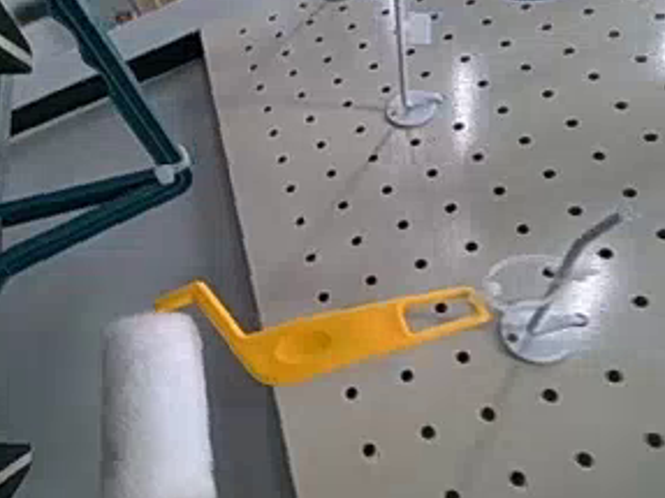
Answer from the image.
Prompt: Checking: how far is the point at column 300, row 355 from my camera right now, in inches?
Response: 7.6

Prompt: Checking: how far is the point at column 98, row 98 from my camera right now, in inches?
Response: 19.5

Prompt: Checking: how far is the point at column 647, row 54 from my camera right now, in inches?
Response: 13.2

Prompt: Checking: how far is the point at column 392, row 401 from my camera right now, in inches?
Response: 9.8

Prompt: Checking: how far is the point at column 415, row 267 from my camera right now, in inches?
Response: 11.3

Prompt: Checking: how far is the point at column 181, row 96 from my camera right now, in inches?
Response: 18.5

